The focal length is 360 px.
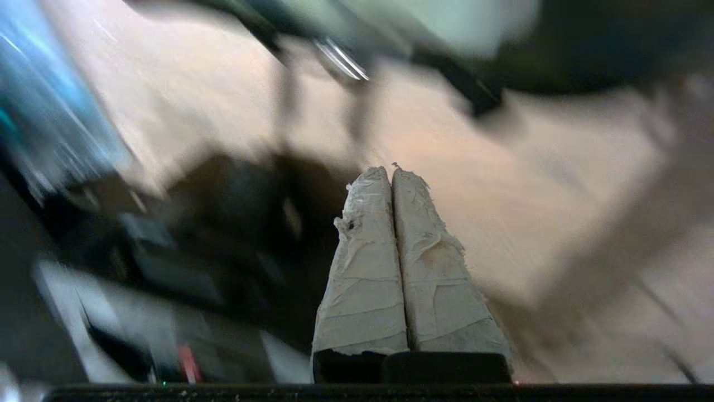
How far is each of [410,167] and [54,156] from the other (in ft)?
1.83

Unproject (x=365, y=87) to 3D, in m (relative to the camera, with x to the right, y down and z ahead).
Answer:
(0.006, -0.130, 0.402)

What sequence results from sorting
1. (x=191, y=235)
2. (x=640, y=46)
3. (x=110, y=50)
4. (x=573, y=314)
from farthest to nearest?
1. (x=573, y=314)
2. (x=110, y=50)
3. (x=191, y=235)
4. (x=640, y=46)

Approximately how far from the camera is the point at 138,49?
456 millimetres

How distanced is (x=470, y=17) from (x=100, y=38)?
50.2cm

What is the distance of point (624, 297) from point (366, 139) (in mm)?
429

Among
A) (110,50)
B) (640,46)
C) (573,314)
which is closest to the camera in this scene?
(640,46)

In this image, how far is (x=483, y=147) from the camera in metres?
0.41

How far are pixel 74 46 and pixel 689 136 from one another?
732 mm

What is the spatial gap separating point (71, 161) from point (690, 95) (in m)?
0.80

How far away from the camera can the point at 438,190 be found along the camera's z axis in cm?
46.9

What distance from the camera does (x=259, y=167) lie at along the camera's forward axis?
0.51 metres

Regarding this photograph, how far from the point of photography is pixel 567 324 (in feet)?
1.92

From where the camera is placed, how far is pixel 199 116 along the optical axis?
0.50 meters

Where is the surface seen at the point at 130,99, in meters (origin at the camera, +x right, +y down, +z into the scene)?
(-0.335, -0.152, 0.517)

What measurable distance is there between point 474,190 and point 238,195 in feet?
0.98

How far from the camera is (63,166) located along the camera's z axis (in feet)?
1.88

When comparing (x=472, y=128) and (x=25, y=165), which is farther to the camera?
(x=25, y=165)

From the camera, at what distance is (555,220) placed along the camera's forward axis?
0.45 m

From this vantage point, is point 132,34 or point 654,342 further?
point 654,342

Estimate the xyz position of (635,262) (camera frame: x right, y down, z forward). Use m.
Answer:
(0.354, 0.076, 0.457)

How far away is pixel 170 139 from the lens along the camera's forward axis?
0.55 meters
